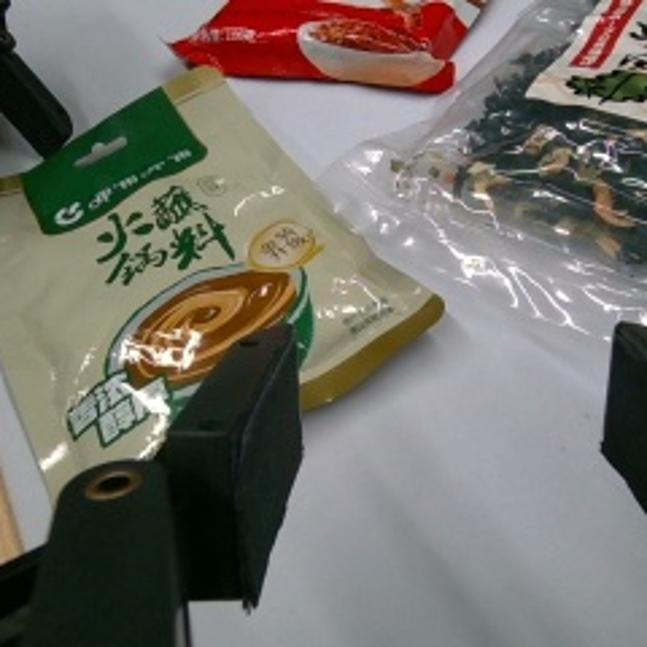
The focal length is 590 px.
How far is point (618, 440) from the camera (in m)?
0.100
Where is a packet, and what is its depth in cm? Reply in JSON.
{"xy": [163, 243], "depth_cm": 21.6}
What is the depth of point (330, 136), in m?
0.263
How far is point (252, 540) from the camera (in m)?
0.073
